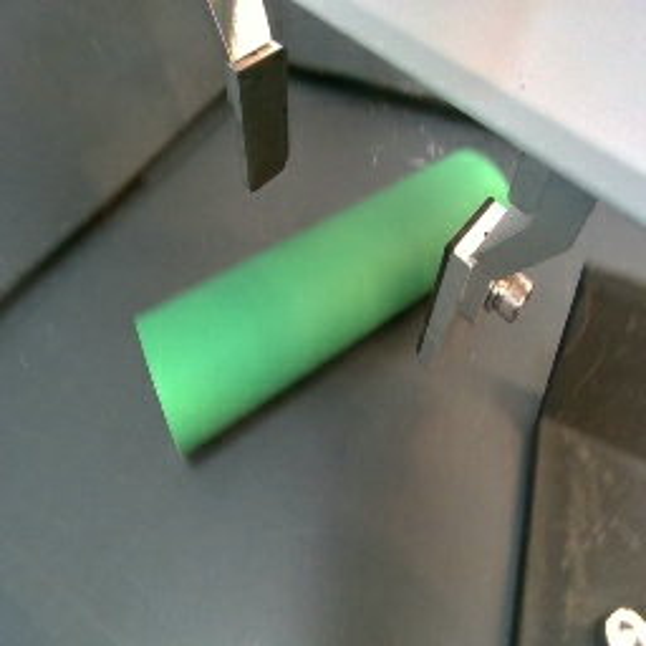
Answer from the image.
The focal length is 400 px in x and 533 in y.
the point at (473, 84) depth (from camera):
0.066 m
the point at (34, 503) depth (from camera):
0.127 m
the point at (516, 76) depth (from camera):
0.062 m
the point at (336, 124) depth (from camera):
0.246 m
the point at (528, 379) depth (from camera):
0.148 m
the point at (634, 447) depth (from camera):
0.123 m
